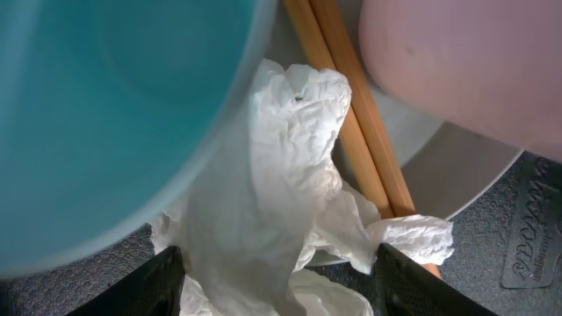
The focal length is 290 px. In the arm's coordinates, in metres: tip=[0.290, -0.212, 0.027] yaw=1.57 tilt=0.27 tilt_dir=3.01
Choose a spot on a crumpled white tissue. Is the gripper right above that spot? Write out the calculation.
Crumpled white tissue: at (273, 185)
Going straight down, the gripper lands at: (278, 259)
Error right in the picture: about -0.002 m
Error up in the picture: about 0.026 m
Picture right, in the arm's axes = (cos(yaw), sin(yaw)) = (cos(1.57), sin(1.57)) = (0.001, 1.000)
Picture up, in the arm's axes = (-sin(yaw), cos(yaw)) = (-1.000, 0.001)
Move = error right * picture right + error up * picture up = -0.002 * (0.001, 1.000) + 0.026 * (-1.000, 0.001) = (-0.026, -0.002) m
Target = tip + move = (0.290, -0.212) + (-0.026, -0.002) = (0.264, -0.214) m
Length of the move = sqrt((-0.026)^2 + (-0.002)^2) = 0.026 m
Lined up (within 0.02 m)? 0.026 >= 0.02, so no
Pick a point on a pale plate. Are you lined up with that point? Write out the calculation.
Pale plate: at (457, 176)
Going straight down, the gripper lands at: (278, 259)
Error right in the picture: about 0.074 m
Error up in the picture: about 0.022 m
Picture right, in the arm's axes = (cos(yaw), sin(yaw)) = (cos(1.57), sin(1.57)) = (0.001, 1.000)
Picture up, in the arm's axes = (-sin(yaw), cos(yaw)) = (-1.000, 0.001)
Move = error right * picture right + error up * picture up = 0.074 * (0.001, 1.000) + 0.022 * (-1.000, 0.001) = (-0.022, 0.074) m
Target = tip + move = (0.290, -0.212) + (-0.022, 0.074) = (0.268, -0.138) m
Length of the move = sqrt((-0.022)^2 + 0.074^2) = 0.077 m
Lined up (within 0.02 m)? 0.077 >= 0.02, so no
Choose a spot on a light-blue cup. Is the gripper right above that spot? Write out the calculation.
Light-blue cup: at (97, 115)
Going straight down, the gripper lands at: (278, 259)
Error right in the picture: about -0.071 m
Error up in the picture: about 0.046 m
Picture right, in the arm's axes = (cos(yaw), sin(yaw)) = (cos(1.57), sin(1.57)) = (0.001, 1.000)
Picture up, in the arm's axes = (-sin(yaw), cos(yaw)) = (-1.000, 0.001)
Move = error right * picture right + error up * picture up = -0.071 * (0.001, 1.000) + 0.046 * (-1.000, 0.001) = (-0.046, -0.071) m
Target = tip + move = (0.290, -0.212) + (-0.046, -0.071) = (0.244, -0.283) m
Length of the move = sqrt((-0.046)^2 + (-0.071)^2) = 0.085 m
Lined up (within 0.02 m)? 0.085 >= 0.02, so no
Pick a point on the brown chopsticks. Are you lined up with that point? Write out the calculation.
Brown chopsticks: at (360, 132)
Going straight down, the gripper lands at: (278, 259)
Error right in the picture: about 0.029 m
Error up in the picture: about 0.041 m
Picture right, in the arm's axes = (cos(yaw), sin(yaw)) = (cos(1.57), sin(1.57)) = (0.001, 1.000)
Picture up, in the arm's axes = (-sin(yaw), cos(yaw)) = (-1.000, 0.001)
Move = error right * picture right + error up * picture up = 0.029 * (0.001, 1.000) + 0.041 * (-1.000, 0.001) = (-0.041, 0.029) m
Target = tip + move = (0.290, -0.212) + (-0.041, 0.029) = (0.249, -0.183) m
Length of the move = sqrt((-0.041)^2 + 0.029^2) = 0.050 m
Lined up (within 0.02 m)? 0.050 >= 0.02, so no
